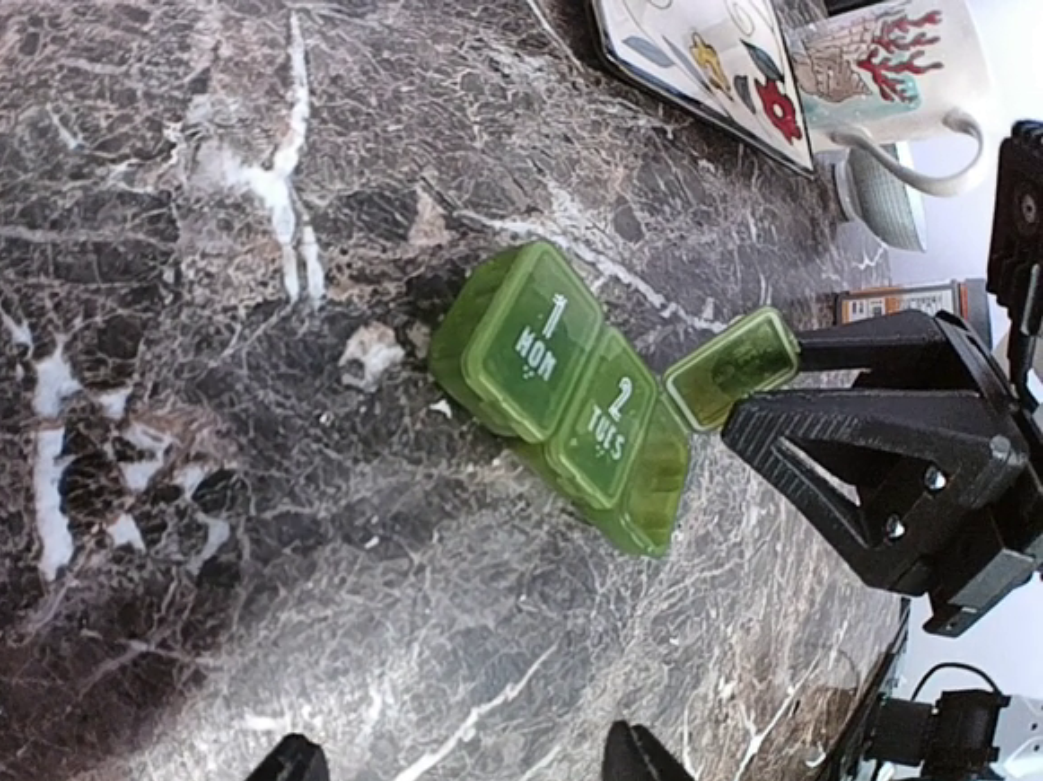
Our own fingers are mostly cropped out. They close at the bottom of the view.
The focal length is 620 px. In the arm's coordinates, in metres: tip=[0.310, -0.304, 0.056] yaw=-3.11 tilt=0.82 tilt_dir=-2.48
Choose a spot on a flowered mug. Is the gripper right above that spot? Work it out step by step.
Flowered mug: pixel (889, 72)
Going straight down, the gripper lands at: (338, 686)
Gap right in the picture ≈ 0.276 m
Gap up in the picture ≈ 0.252 m
Picture right, in the arm's axes = (cos(yaw), sin(yaw)) = (cos(-3.11), sin(-3.11)) = (-1.000, -0.032)
Picture up, in the arm's axes = (-sin(yaw), cos(yaw)) = (0.032, -1.000)
Move = gap right × picture right + gap up × picture up = 0.276 × (-1.000, -0.032) + 0.252 × (0.032, -1.000) = (-0.268, -0.261) m
Goal = tip + move = (0.310, -0.304) + (-0.268, -0.261) = (0.042, -0.565) m
Length of the move = √((-0.268)² + (-0.261)²) = 0.374 m
Lined up (within 0.02 m)? 0.374 ≥ 0.02, so no
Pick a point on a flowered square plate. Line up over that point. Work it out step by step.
Flowered square plate: pixel (709, 54)
Going straight down, the gripper lands at: (338, 686)
Gap right in the picture ≈ 0.175 m
Gap up in the picture ≈ 0.229 m
Picture right, in the arm's axes = (cos(yaw), sin(yaw)) = (cos(-3.11), sin(-3.11)) = (-1.000, -0.032)
Picture up, in the arm's axes = (-sin(yaw), cos(yaw)) = (0.032, -1.000)
Move = gap right × picture right + gap up × picture up = 0.175 × (-1.000, -0.032) + 0.229 × (0.032, -1.000) = (-0.168, -0.235) m
Goal = tip + move = (0.310, -0.304) + (-0.168, -0.235) = (0.142, -0.539) m
Length of the move = √((-0.168)² + (-0.235)²) = 0.289 m
Lined up to begin with (within 0.02 m)? 0.289 ≥ 0.02, so no
